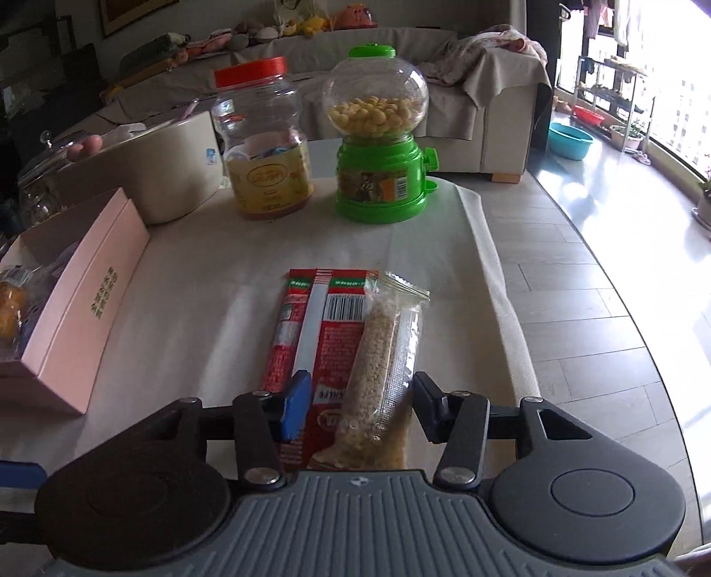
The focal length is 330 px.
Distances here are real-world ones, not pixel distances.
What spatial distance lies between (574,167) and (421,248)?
1.977 meters

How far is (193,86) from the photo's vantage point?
1.502m

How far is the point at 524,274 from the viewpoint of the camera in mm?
958

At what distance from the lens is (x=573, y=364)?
72.3 centimetres

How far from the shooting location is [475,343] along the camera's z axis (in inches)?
7.26

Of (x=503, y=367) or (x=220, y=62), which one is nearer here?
(x=503, y=367)

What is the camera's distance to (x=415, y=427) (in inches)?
5.47

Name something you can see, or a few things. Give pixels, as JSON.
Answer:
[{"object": "clear snack pack", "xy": [382, 376]}]

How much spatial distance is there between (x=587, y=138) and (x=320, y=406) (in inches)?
97.39

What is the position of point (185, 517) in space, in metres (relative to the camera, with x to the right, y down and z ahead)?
(-0.030, 0.037, 0.041)

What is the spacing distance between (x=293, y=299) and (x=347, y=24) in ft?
6.330

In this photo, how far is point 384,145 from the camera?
24.4 cm

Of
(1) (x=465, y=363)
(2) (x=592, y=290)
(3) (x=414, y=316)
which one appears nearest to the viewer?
(3) (x=414, y=316)

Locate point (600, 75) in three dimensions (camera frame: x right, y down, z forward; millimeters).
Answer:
(2276, -2145, 1952)

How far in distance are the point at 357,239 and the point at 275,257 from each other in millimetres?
66

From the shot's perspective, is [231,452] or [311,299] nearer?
[231,452]

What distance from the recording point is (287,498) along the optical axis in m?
0.051

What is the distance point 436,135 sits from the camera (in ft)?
4.004
